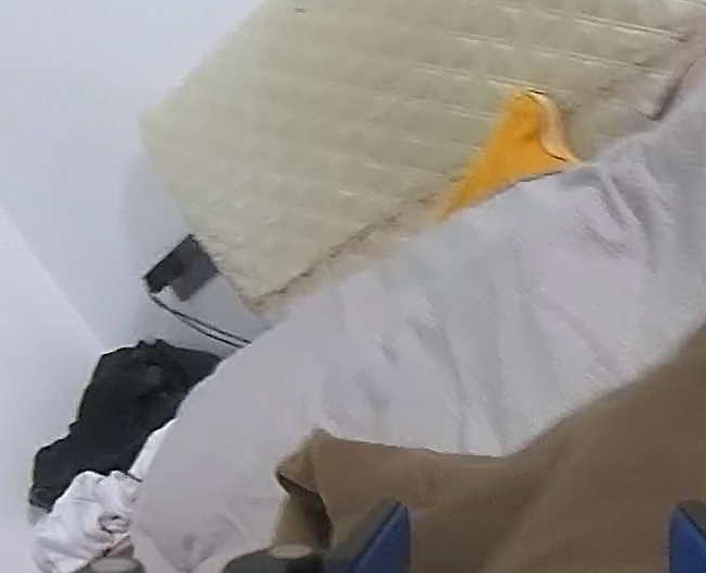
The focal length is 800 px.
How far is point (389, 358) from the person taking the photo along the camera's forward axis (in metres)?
0.800

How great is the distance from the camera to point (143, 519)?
99.7cm

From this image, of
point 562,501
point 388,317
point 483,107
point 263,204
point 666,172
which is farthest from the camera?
point 263,204

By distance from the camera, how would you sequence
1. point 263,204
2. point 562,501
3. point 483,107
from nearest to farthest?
point 562,501
point 483,107
point 263,204

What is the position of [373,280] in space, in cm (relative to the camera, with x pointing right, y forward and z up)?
(2.3, 93.8, 0.7)

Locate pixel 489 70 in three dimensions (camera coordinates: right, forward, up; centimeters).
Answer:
(16.8, 100.7, 27.9)

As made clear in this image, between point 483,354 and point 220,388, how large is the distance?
18.06 inches

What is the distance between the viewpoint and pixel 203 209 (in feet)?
4.245

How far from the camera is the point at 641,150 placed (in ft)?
2.322

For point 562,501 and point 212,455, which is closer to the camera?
point 562,501

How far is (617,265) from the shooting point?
676 mm

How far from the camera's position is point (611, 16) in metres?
0.919

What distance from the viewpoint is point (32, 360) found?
4.996 ft

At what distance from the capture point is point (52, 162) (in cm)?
150.2

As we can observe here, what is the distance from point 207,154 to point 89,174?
35.5 centimetres

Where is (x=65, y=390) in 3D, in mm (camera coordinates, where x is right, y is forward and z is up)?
(-583, 1547, -197)

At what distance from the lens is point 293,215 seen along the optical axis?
121.2cm

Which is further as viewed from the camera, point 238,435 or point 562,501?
point 238,435

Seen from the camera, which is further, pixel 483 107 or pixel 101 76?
pixel 101 76

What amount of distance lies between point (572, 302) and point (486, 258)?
11.9cm

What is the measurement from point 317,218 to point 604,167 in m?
0.543

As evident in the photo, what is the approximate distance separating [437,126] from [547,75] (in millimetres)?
165

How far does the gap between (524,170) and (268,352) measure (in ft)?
1.266
